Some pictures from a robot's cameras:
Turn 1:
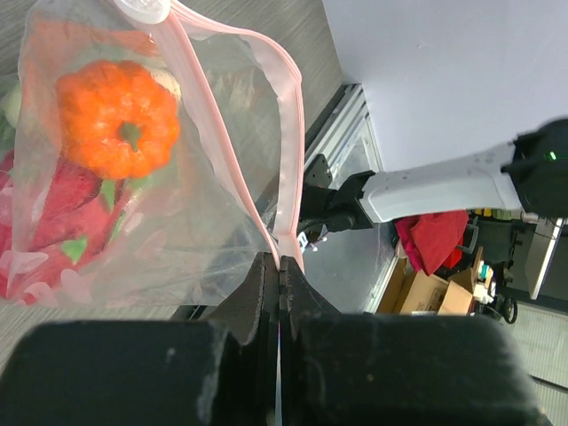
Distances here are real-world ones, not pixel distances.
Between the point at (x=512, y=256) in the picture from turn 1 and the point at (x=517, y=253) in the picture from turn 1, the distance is 0.06 m.
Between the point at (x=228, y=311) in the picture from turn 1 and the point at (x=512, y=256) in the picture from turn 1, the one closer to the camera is the point at (x=228, y=311) in the picture from turn 1.
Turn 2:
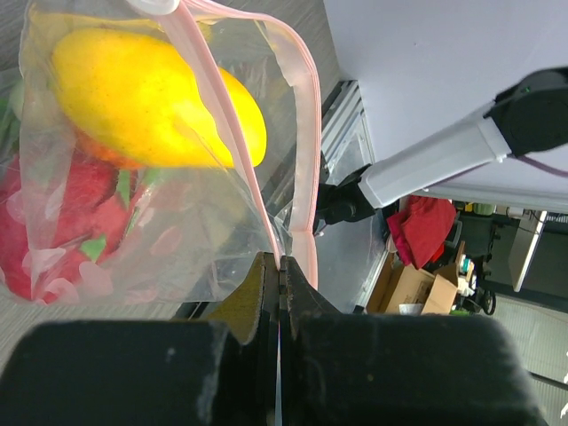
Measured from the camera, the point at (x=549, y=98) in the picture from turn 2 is 0.33 m away.
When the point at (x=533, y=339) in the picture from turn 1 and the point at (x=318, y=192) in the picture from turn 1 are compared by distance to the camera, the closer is the point at (x=318, y=192) in the picture from turn 1.
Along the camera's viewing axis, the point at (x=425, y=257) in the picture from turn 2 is 1.04 m out.
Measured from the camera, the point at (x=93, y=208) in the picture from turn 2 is 0.26 m away.
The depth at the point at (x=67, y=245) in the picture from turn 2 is 0.25 m.
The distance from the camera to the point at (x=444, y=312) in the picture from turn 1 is 1.31 m.
